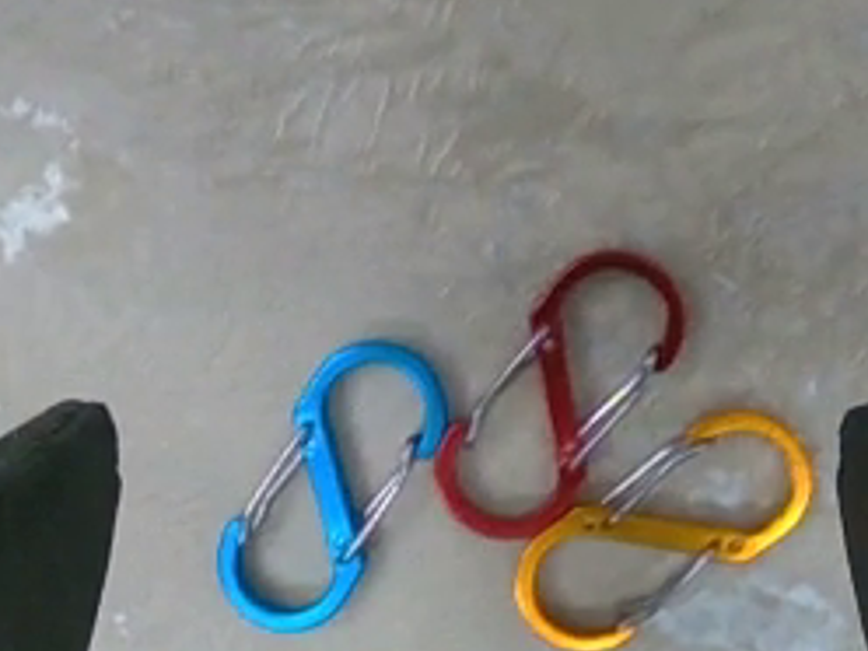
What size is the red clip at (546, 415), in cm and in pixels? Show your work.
Real size ≈ 5.1 cm
Edges: (469, 526), (653, 263)
Apparent size = √((653 - 469)² + (526 - 263)²) = 321 px
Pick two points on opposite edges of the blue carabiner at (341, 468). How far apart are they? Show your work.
Real size ≈ 5.2 cm
Edges: (255, 620), (408, 352)
Apparent size = √((408 - 255)² + (620 - 352)²) = 309 px
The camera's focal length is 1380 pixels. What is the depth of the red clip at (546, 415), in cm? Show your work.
Distance = focal length × real size / apparent size = 1380 × 5.1 / 321 = 21.9 cm
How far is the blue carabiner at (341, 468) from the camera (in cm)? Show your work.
Distance = focal length × real size / apparent size = 1380 × 5.2 / 309 = 23.2 cm
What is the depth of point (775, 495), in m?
0.216
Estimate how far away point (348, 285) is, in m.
0.220
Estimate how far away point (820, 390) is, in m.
0.215
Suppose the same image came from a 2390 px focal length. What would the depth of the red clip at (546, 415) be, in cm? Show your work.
Distance = focal length × real size / apparent size = 2390 × 5.1 / 321 = 38.0 cm
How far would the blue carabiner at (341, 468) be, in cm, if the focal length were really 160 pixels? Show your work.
Distance = focal length × real size / apparent size = 160 × 5.2 / 309 = 2.7 cm
